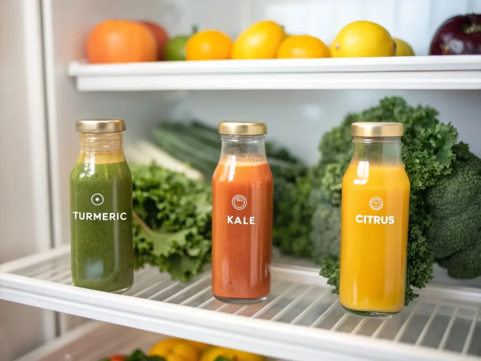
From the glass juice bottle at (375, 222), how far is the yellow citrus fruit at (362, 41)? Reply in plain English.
Roughly 19.5cm in a straight line.

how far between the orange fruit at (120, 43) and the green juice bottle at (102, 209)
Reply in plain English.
Estimated: 22.2cm.

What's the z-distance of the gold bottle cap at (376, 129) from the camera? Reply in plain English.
Around 68.7cm.

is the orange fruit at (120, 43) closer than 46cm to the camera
Nope

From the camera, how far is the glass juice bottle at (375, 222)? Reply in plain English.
Approximately 70.0cm.

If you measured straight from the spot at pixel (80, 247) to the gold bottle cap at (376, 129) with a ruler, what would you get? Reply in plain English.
The distance is about 30.9cm.

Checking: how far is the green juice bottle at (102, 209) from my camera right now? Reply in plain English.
Looks like 75.1cm.

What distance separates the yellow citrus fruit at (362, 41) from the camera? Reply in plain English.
It's about 77.9cm away.

